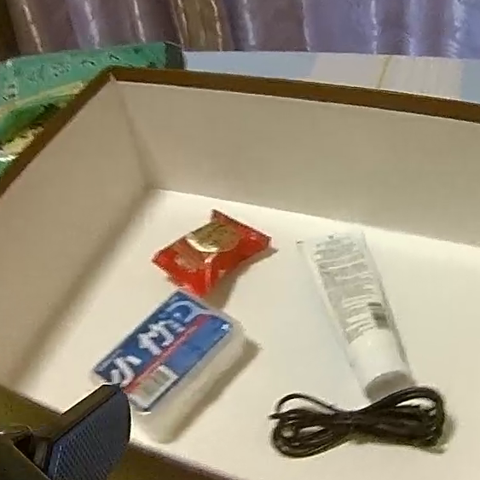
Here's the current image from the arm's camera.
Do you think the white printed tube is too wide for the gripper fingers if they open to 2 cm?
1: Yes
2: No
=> 1
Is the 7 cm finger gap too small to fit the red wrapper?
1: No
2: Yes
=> 1
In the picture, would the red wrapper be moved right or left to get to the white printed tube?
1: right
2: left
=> 1
